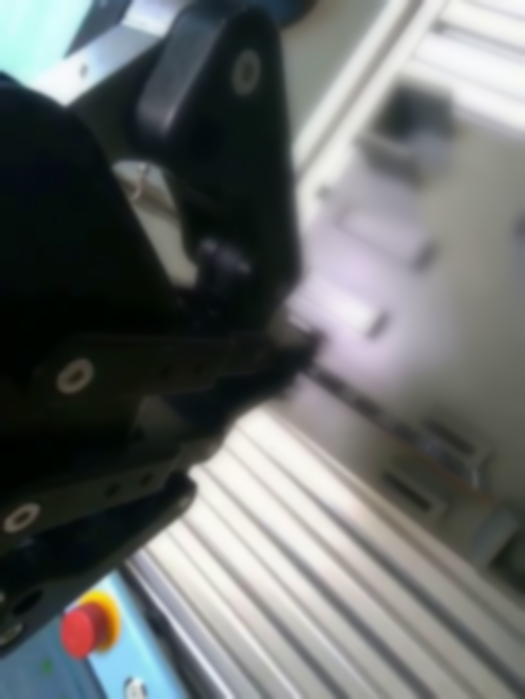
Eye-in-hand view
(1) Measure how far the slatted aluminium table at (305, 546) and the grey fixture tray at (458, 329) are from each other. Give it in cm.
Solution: About 15.9 cm.
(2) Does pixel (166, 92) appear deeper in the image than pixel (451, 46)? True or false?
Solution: False.
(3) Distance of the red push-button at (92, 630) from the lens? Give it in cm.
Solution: About 26.5 cm.
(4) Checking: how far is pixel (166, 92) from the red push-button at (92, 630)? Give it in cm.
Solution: About 30.7 cm.
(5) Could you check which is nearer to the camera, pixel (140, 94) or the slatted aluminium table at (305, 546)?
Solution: Pixel (140, 94).
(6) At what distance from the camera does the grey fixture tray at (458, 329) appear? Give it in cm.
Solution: About 23.7 cm.
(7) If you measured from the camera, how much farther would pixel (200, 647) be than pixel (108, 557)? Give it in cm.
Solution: About 19.3 cm.
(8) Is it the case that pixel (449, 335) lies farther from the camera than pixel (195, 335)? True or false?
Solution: True.
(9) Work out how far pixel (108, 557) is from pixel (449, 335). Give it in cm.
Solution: About 20.6 cm.
